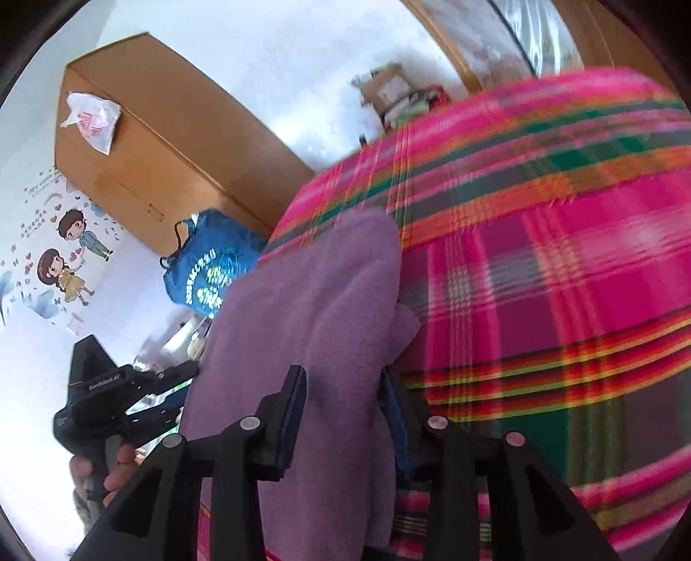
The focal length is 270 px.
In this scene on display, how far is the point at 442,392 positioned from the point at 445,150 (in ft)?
0.834

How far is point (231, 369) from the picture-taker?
181mm

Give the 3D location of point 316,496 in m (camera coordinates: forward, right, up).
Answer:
(0.093, -0.012, -0.085)

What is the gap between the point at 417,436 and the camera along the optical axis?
0.075m

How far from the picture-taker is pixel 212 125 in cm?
86.9

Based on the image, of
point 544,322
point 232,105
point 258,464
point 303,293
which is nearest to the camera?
point 258,464

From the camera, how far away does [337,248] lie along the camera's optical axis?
0.168 metres

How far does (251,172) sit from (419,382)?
115.5 cm

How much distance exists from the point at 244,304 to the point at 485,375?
0.595 feet

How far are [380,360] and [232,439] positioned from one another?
2.91 inches

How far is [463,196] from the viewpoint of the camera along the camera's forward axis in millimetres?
188

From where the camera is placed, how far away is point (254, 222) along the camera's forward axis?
985 mm

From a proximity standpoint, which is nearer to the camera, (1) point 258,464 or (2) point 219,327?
(1) point 258,464

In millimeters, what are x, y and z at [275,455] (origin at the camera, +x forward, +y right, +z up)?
(69, -20, -46)

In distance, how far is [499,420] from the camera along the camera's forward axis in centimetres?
9.7

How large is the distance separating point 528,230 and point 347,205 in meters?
0.226

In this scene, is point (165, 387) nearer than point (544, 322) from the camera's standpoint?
No

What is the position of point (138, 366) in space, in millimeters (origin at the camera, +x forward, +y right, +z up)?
(1036, -1048, -323)

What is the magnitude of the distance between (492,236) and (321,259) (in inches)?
4.55

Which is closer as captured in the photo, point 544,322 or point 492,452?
point 492,452

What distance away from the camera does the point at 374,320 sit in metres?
0.127

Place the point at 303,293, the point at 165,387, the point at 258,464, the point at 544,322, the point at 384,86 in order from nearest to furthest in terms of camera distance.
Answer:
1. the point at 258,464
2. the point at 544,322
3. the point at 303,293
4. the point at 165,387
5. the point at 384,86

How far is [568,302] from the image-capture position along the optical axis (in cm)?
9.8
